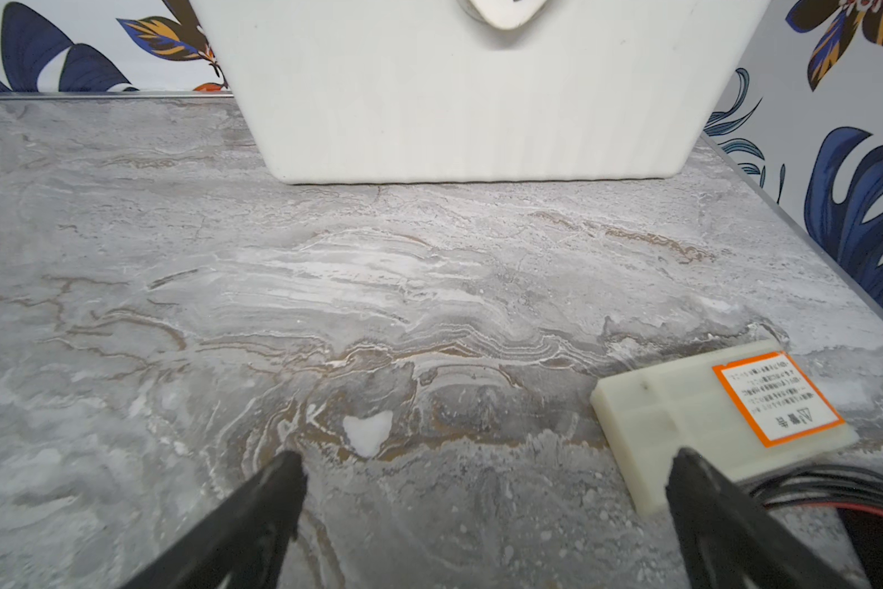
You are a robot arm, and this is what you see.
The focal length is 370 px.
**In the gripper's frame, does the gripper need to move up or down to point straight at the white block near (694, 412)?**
In the tool frame, the vertical direction toward the white block near (694, 412) is down.

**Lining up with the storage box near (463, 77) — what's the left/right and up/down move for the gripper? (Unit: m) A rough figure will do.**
Correction is 0.02 metres to the left and 0.08 metres up.

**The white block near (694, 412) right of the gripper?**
Yep

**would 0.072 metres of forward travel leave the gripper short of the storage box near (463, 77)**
Yep

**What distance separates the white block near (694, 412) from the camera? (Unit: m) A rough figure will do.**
I'd estimate 0.16 metres.

